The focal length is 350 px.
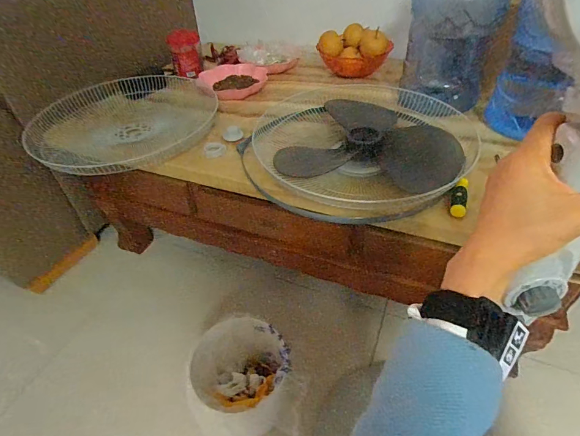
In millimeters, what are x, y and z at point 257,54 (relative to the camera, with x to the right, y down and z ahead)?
(-104, -518, 1119)

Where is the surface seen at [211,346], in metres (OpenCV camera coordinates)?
(-0.176, 0.287, 0.788)

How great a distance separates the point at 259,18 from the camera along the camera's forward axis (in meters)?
1.647

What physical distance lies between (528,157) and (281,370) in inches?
23.89

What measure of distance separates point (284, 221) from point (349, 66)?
20.82 inches

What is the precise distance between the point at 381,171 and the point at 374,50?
19.78 inches

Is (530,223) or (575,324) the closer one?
(530,223)

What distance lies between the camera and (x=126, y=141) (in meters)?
0.852

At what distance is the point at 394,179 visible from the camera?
2.297 feet

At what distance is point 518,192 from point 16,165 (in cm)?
84.1

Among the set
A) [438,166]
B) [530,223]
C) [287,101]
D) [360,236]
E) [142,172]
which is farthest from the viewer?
[287,101]

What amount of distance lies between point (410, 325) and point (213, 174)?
612 mm

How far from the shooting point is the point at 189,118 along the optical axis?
924mm

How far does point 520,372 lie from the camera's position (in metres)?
0.847

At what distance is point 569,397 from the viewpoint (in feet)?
2.687

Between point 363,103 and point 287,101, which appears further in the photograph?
point 287,101

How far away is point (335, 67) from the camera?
1063mm

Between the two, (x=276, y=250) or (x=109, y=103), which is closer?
(x=276, y=250)

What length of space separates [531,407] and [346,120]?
0.785 metres

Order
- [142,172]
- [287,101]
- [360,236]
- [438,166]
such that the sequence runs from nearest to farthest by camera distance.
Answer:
[438,166]
[360,236]
[142,172]
[287,101]

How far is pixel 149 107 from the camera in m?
1.007

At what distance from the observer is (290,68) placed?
1137 millimetres

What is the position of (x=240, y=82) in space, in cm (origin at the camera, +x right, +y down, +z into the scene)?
(-15.1, -41.6, 108.1)
